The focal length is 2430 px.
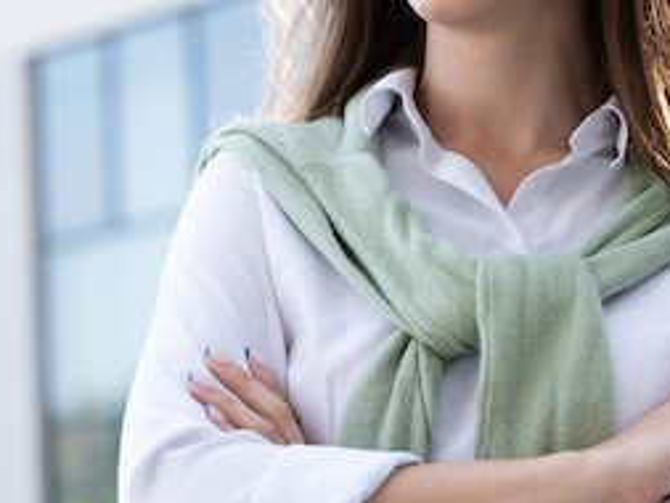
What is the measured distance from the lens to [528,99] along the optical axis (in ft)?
9.58

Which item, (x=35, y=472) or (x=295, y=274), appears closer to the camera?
(x=295, y=274)

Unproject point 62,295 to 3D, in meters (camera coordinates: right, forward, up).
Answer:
(-2.48, 22.09, -0.40)

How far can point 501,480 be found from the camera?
8.52 ft

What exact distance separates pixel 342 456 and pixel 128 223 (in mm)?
18918

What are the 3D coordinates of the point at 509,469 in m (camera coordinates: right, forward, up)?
(0.19, 2.60, -0.23)

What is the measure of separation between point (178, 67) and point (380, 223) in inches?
725

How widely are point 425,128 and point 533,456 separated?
45 cm

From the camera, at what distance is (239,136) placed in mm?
2927

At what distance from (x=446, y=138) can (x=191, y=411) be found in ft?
1.52

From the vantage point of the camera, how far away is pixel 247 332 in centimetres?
284

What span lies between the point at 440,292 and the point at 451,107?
34cm

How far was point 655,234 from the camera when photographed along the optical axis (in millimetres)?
2749

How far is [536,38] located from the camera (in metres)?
2.91

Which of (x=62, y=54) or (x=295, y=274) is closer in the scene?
(x=295, y=274)

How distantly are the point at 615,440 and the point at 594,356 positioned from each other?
103 mm

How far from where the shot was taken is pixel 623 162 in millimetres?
2879

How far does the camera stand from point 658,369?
2756 mm

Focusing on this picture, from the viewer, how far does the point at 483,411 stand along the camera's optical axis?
2.69 meters

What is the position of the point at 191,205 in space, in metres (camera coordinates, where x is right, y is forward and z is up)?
(-0.17, 2.92, 0.06)
